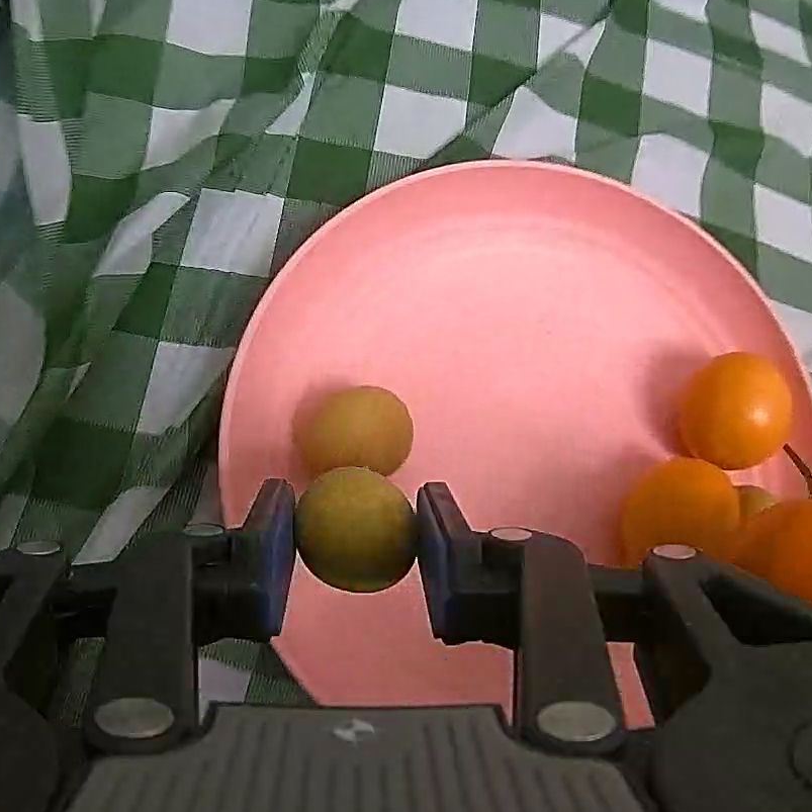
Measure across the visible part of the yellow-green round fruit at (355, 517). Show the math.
Real span ≈ 2.3 cm
Opposite edges: (355, 467), (355, 592)
Span in pixels = 592 - 467 = 125 px
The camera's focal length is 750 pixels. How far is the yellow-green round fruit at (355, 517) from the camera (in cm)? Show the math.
Distance from the camera = focal length * real span / span in pixels = 750 * 2.3 / 125 = 13.8 cm
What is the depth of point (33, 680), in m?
0.070
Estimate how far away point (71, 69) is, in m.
0.224
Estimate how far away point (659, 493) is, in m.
0.205
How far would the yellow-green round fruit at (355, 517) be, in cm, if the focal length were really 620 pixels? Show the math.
Distance from the camera = focal length * real span / span in pixels = 620 * 2.3 / 125 = 11.4 cm
